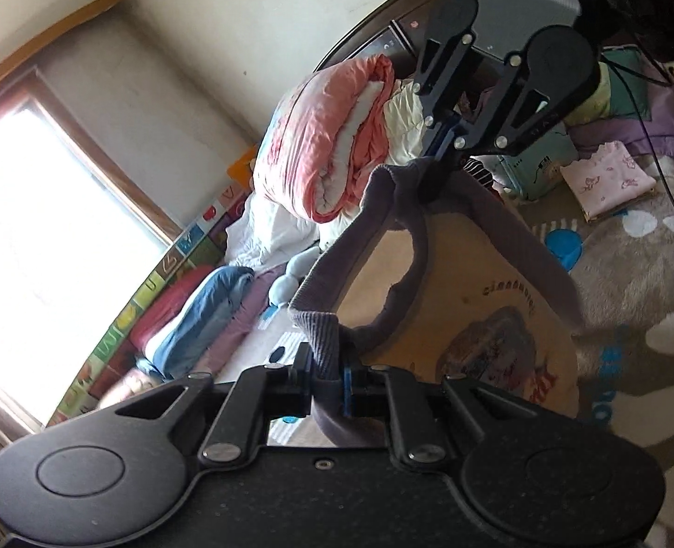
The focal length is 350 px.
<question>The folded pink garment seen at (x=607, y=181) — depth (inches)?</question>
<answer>The folded pink garment seen at (x=607, y=181) sits about 20 in away.</answer>
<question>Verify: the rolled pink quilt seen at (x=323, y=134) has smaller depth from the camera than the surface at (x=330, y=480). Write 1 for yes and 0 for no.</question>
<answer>0</answer>
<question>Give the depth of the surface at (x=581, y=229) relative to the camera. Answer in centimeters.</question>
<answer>52 cm or so.</answer>
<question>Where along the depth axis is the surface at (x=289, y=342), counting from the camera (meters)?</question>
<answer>Roughly 0.99 m.</answer>
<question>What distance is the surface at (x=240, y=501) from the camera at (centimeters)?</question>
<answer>Somewhere near 5 cm.</answer>
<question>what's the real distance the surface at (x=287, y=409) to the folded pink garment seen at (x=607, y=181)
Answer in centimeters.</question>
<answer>Around 70 cm, point to point.</answer>
